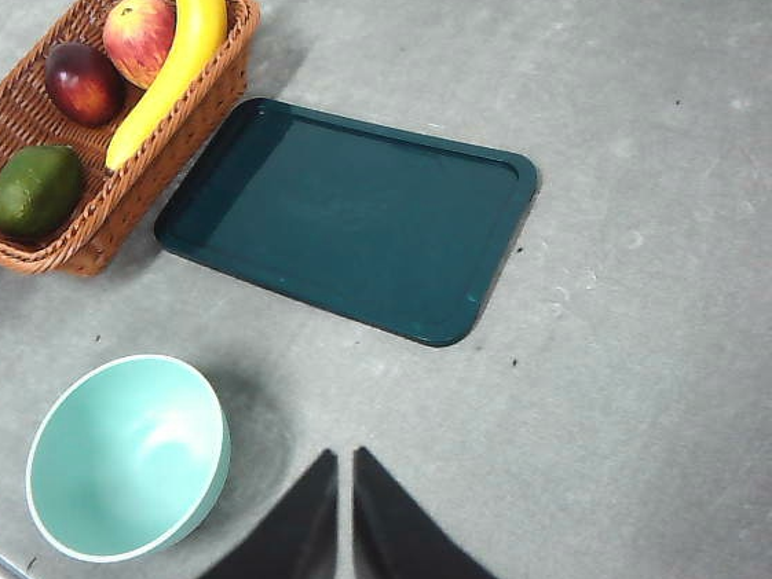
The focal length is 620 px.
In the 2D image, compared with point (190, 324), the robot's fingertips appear lower.
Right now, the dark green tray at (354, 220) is 355 mm from the gripper tips.
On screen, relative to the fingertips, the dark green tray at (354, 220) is higher.
